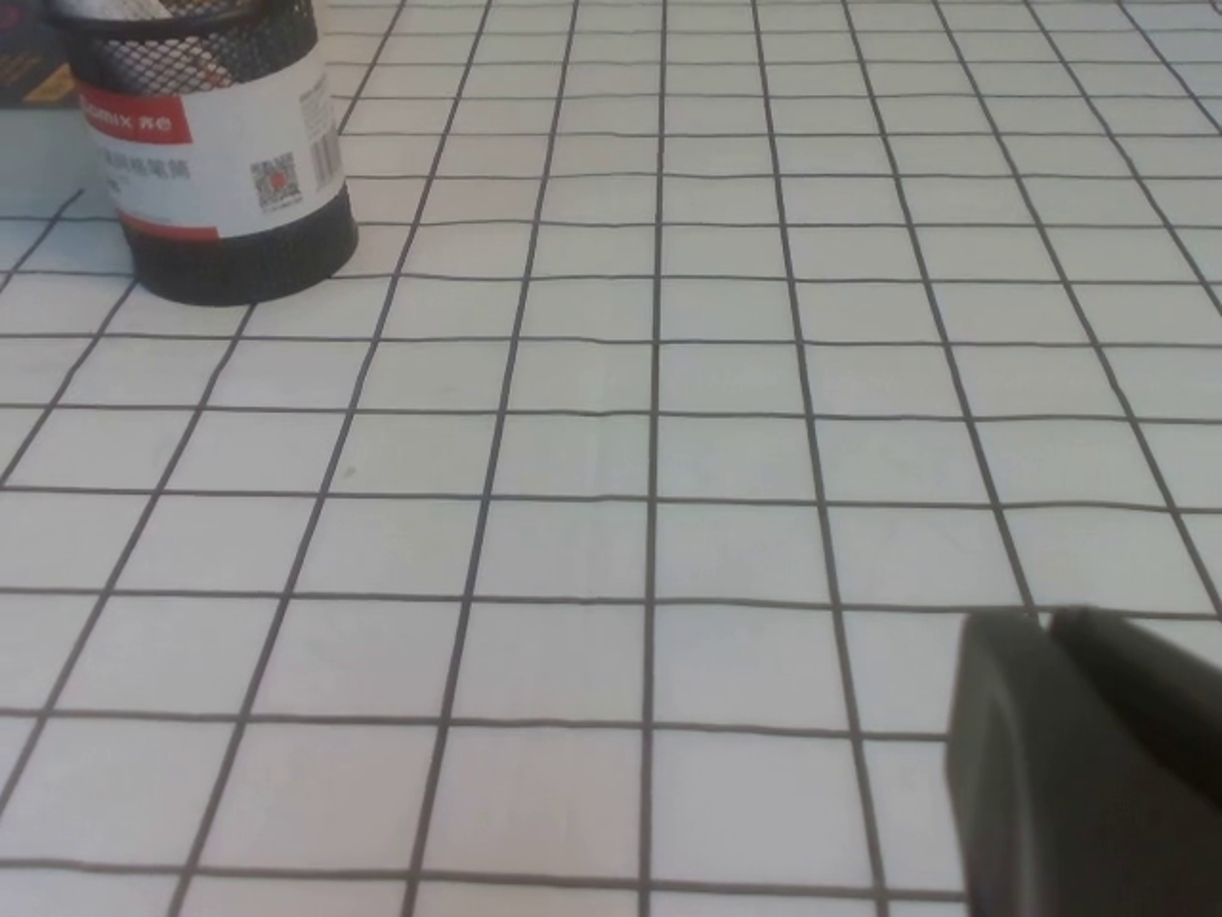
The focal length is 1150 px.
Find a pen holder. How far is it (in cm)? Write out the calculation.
Position in the image: (220, 163)
Edge pixels: (99, 162), (335, 114)
Size in pixels = √((335 − 99)² + (162 − 114)²) = 241 px
True size ≈ 7.9 cm
Distance from the camera = focal length × true size ÷ size in pixels = 1150 × 7.9 ÷ 241 = 37.7 cm
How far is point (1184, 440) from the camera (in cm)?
34.4
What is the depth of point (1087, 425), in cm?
35.0
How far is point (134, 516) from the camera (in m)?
0.332
